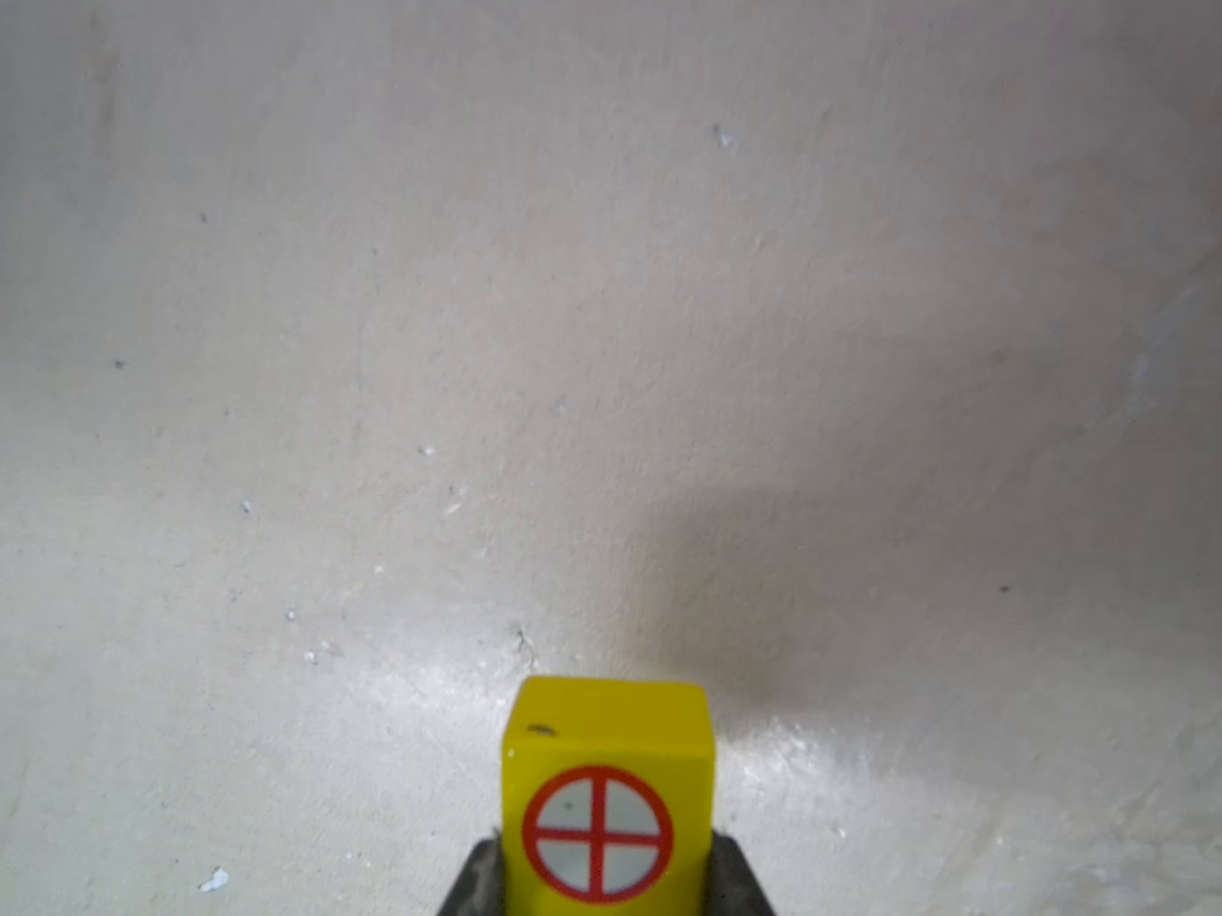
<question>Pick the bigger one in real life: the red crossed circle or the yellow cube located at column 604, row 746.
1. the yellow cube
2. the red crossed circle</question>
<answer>1. the yellow cube</answer>
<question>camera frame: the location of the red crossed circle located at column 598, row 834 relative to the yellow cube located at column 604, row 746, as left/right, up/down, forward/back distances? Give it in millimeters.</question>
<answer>left by 1 mm, down by 12 mm, forward by 2 mm</answer>
